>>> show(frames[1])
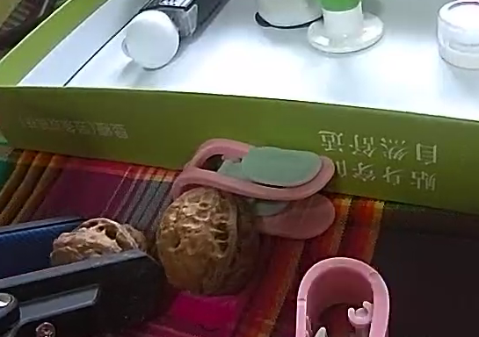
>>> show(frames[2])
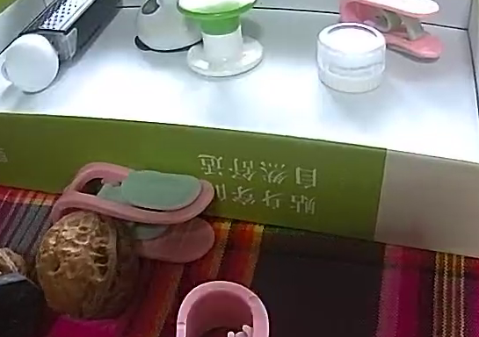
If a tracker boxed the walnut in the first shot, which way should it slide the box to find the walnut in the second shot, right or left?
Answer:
left
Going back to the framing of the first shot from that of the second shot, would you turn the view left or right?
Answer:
left
